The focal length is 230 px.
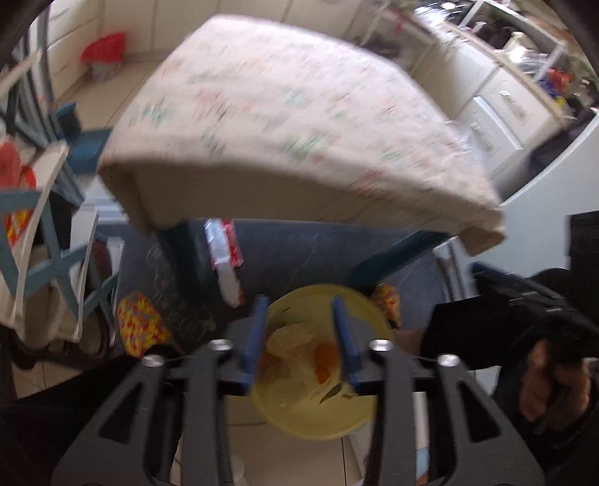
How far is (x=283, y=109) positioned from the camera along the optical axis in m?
0.162

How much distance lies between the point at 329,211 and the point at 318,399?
1.233 feet

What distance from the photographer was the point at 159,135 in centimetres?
11.0

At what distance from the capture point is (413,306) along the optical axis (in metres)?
0.660

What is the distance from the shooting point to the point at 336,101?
0.202m

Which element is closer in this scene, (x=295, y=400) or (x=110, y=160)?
(x=110, y=160)

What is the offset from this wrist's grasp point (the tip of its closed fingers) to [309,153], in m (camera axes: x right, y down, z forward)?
(0.008, -0.093, 0.013)

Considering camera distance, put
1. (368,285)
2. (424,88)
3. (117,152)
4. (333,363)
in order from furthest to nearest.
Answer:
(424,88), (368,285), (333,363), (117,152)

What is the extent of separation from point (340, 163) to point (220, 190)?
8.3 centimetres

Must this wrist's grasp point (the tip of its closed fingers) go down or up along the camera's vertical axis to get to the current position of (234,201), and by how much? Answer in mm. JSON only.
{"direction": "up", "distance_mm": 66}

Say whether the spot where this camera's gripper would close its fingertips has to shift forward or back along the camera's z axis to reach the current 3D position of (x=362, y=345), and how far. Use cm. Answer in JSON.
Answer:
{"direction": "back", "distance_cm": 5.1}

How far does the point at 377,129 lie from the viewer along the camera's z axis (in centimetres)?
19.9

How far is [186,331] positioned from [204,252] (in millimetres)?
193

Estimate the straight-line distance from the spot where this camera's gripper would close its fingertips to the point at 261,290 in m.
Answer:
0.420

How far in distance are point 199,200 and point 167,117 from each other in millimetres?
68

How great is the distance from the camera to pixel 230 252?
0.549m

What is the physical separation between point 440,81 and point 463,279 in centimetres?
95.9

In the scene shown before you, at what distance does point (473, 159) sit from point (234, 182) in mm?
391

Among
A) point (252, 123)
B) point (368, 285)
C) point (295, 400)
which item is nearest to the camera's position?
point (252, 123)

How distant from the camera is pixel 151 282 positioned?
45.0 centimetres

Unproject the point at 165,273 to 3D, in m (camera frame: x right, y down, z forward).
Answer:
(-0.308, 0.070, 0.471)

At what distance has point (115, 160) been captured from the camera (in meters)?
0.100

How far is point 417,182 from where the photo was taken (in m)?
0.179

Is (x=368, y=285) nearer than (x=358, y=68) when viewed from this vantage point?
No

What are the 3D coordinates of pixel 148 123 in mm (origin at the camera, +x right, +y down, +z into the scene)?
(-97, -78, 112)

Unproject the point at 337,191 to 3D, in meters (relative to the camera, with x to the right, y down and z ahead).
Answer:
(0.027, -0.036, 0.155)

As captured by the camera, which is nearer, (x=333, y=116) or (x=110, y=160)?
(x=110, y=160)
